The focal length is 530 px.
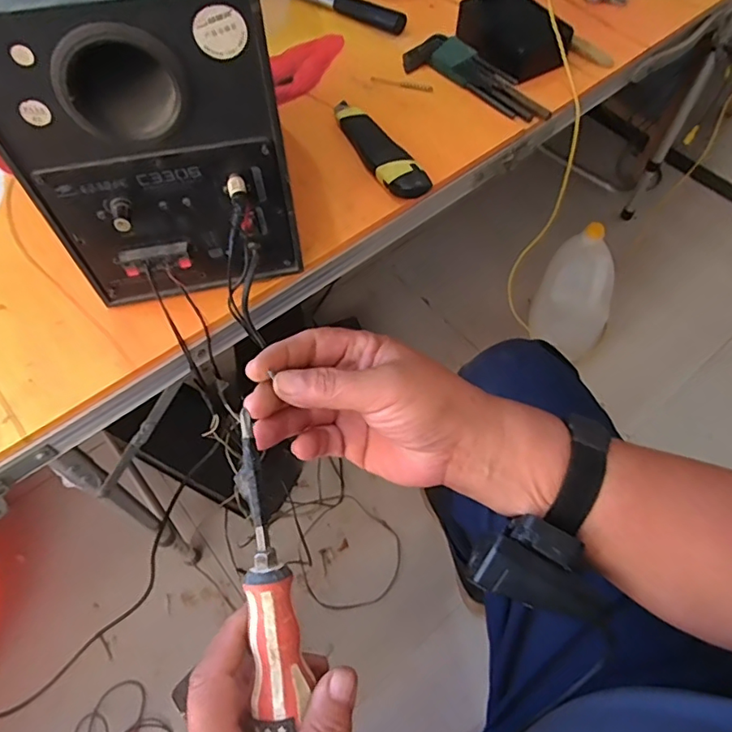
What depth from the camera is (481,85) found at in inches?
22.88

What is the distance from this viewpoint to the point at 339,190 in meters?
0.514

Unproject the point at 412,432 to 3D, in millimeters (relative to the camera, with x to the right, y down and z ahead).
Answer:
(26, 37, 291)

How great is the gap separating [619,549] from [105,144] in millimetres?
380

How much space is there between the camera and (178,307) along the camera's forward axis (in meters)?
0.421

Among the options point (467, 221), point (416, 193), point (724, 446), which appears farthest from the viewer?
point (467, 221)

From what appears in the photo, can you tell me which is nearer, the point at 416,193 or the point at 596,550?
the point at 596,550

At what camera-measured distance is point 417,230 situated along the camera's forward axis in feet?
3.444

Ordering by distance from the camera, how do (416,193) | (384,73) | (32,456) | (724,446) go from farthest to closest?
(724,446), (384,73), (416,193), (32,456)

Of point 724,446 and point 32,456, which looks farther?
point 724,446

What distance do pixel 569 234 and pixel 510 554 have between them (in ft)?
3.555

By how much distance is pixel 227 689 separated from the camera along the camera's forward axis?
0.247m

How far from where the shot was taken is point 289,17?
66.3 cm

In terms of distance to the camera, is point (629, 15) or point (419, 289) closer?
point (629, 15)

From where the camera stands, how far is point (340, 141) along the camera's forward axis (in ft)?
1.795

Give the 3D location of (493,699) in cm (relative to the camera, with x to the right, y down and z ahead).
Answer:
(10.8, 28.3, 45.0)

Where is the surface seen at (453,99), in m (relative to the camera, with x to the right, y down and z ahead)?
(0.095, -0.291, 0.578)

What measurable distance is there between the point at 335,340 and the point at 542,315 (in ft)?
2.532

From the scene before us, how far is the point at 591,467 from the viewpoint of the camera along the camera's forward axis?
0.300 metres

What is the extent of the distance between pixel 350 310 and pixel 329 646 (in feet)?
1.998

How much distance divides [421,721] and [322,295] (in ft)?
2.437

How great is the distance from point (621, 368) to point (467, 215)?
0.412m

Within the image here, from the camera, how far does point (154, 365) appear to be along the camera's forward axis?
42.0 cm
